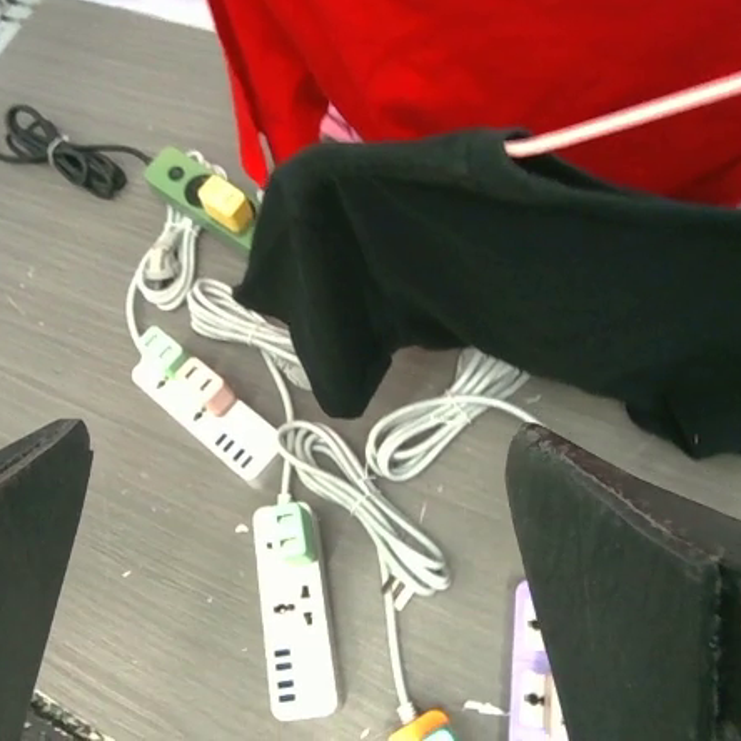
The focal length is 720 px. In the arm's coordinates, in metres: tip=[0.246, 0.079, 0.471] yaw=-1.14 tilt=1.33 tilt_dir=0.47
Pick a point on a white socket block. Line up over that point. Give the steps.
White socket block: pixel (297, 633)
Spot straight below the gripper: (403, 628)
Gap right in the picture ≈ -0.078 m
Gap up in the picture ≈ -0.004 m
Picture right, in the arm's axes = (cos(yaw), sin(yaw)) = (cos(-1.14), sin(-1.14)) = (0.418, -0.909)
Picture up, in the arm's axes = (-sin(yaw), cos(yaw)) = (0.909, 0.418)
Move = gap right × picture right + gap up × picture up = -0.078 × (0.418, -0.909) + (-0.004) × (0.909, 0.418) = (-0.036, 0.069) m
Goal = tip + move = (0.246, 0.079) + (-0.036, 0.069) = (0.210, 0.148) m
Length of the move = √((-0.036)² + 0.069²) = 0.078 m
Lined up already (within 0.02 m)? 0.078 ≥ 0.02, so no
